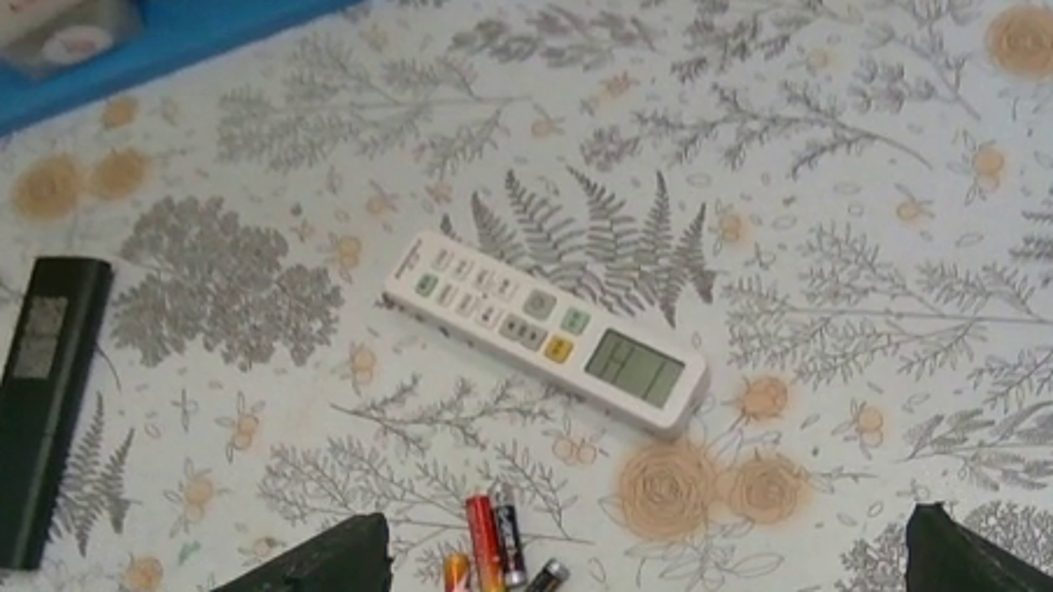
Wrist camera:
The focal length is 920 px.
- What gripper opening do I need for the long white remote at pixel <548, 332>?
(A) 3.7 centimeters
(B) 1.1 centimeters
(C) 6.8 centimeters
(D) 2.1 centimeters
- (A) 3.7 centimeters
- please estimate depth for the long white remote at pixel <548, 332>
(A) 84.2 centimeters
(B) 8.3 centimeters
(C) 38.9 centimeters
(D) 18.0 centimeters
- (C) 38.9 centimeters
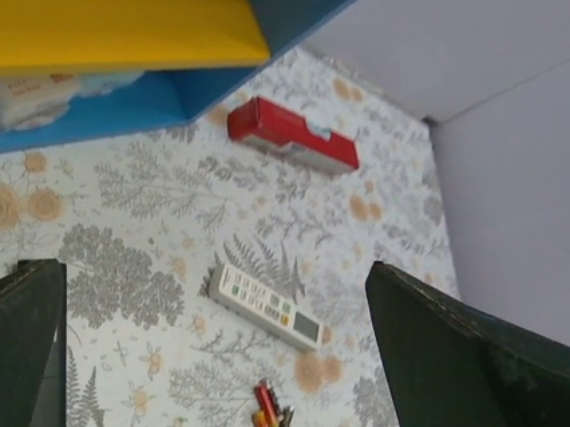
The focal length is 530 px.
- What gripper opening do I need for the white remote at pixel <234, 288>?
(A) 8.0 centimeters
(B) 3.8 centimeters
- (B) 3.8 centimeters
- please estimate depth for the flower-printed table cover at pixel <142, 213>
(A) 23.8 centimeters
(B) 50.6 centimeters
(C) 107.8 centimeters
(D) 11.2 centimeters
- (B) 50.6 centimeters
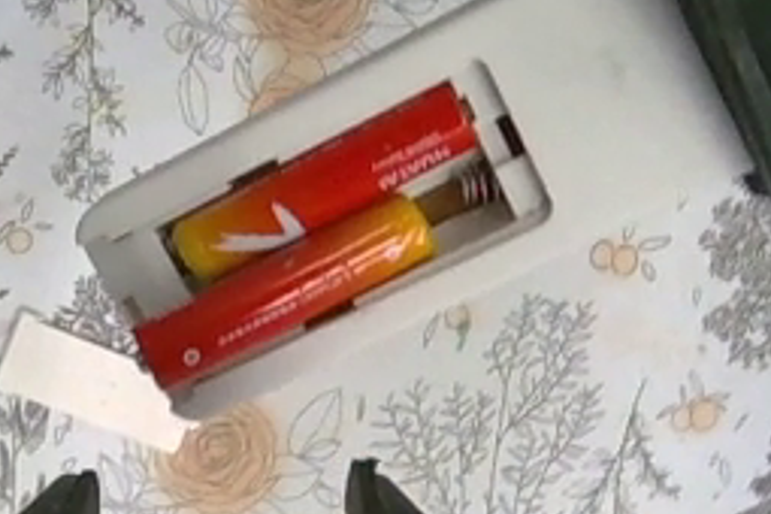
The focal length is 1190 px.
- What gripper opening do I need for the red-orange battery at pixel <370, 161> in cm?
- 1.0 centimeters
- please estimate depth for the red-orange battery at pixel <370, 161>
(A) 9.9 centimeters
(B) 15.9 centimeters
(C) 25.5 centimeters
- (B) 15.9 centimeters
